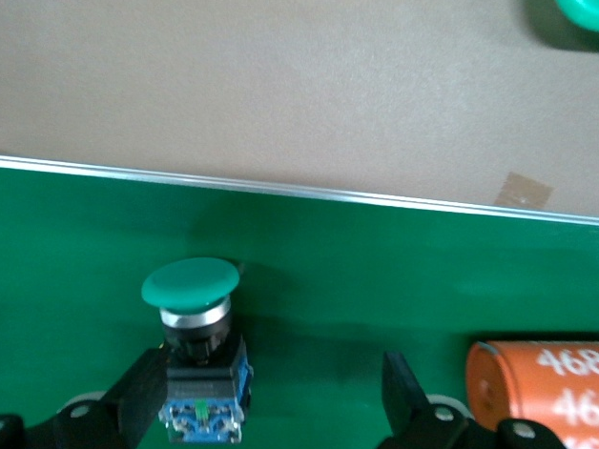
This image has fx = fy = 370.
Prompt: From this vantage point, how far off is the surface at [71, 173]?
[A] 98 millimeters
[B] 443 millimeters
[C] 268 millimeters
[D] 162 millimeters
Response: [D] 162 millimeters

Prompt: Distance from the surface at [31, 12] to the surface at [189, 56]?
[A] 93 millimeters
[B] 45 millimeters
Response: [A] 93 millimeters

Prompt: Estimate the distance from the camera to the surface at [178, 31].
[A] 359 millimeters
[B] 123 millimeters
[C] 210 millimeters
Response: [C] 210 millimeters

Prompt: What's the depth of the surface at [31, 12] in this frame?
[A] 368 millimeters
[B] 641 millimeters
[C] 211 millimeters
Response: [C] 211 millimeters

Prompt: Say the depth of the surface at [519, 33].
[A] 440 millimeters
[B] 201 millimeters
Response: [B] 201 millimeters

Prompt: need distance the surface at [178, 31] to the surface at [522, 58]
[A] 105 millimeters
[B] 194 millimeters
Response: [B] 194 millimeters

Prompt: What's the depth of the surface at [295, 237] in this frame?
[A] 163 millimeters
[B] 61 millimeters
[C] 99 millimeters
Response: [A] 163 millimeters

